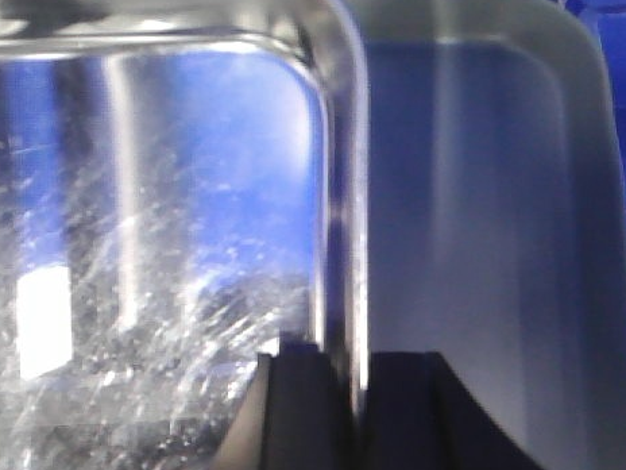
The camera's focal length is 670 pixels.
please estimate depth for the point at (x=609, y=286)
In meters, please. 0.186 m
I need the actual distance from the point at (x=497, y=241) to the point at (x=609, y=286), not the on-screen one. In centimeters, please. 3.4 cm
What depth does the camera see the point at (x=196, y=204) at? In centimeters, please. 16.0 cm
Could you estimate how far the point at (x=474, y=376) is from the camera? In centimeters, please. 19.3 cm
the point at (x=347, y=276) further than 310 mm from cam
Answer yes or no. no
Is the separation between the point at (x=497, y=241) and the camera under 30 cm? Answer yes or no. yes
